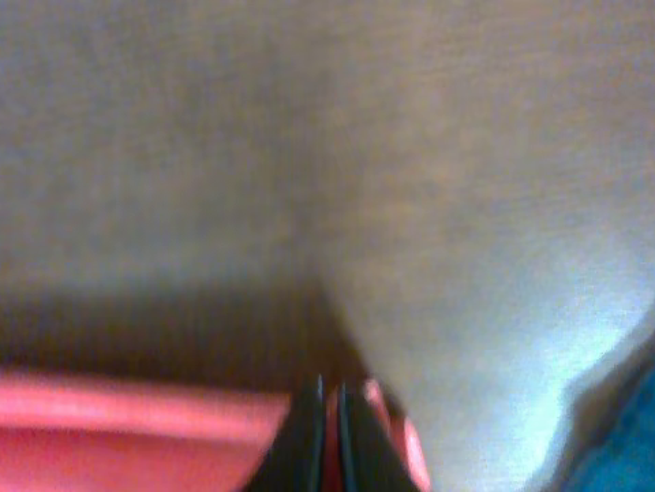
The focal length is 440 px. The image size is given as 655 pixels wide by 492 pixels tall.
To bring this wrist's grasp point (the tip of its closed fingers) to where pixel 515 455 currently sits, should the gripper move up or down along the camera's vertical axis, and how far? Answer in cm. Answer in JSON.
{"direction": "down", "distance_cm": 2.6}

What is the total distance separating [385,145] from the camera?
0.123m

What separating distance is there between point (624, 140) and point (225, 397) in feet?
0.443

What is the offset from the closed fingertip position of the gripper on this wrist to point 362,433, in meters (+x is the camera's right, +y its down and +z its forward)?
(0.005, -0.005, -0.026)

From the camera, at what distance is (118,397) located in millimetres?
142

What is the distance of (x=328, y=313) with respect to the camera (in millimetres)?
131

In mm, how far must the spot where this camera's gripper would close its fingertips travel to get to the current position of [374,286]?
42

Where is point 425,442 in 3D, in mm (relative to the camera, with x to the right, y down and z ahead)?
(29, 58, 130)

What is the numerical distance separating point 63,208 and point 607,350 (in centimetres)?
16.8

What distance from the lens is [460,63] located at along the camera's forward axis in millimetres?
116

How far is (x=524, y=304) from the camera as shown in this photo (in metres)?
0.121

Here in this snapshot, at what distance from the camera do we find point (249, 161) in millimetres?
130

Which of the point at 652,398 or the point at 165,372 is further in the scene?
the point at 165,372

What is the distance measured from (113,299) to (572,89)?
5.83 inches

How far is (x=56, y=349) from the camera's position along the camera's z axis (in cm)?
15.1

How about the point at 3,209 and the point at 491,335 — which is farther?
the point at 3,209

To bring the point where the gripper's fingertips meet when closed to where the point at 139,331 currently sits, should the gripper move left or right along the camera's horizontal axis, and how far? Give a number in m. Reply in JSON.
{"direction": "left", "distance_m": 0.062}

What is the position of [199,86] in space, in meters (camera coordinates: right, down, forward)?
(-0.038, -0.047, 0.131)

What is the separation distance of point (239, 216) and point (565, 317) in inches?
3.79

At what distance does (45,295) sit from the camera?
14.9 cm

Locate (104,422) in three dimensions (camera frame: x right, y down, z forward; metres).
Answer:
(-0.071, 0.057, 0.141)

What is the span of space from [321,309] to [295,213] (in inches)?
1.15

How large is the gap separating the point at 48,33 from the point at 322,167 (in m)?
0.097

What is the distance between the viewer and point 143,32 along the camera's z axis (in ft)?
0.433
